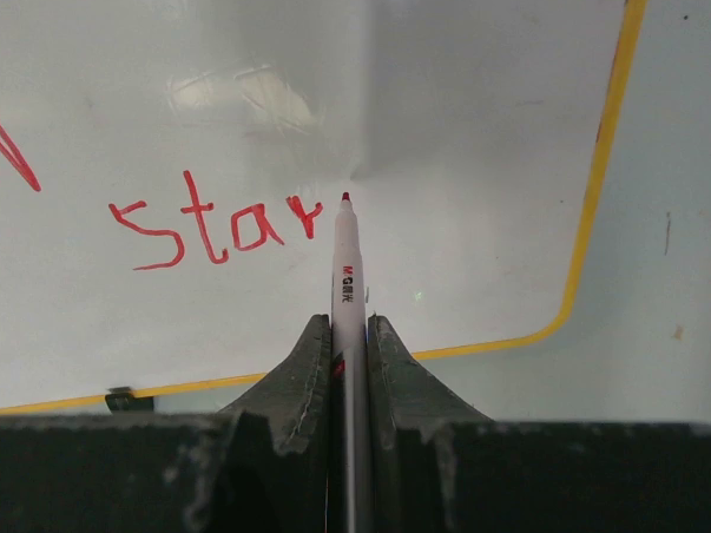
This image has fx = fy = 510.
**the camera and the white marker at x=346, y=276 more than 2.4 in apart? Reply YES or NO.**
YES

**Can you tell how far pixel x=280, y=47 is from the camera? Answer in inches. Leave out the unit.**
6.6

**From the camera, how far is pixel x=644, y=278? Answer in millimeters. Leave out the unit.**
292

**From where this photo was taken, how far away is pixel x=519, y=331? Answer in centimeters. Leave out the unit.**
27.8

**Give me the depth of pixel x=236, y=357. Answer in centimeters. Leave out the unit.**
27.0

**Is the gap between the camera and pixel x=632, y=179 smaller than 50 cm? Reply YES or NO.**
YES

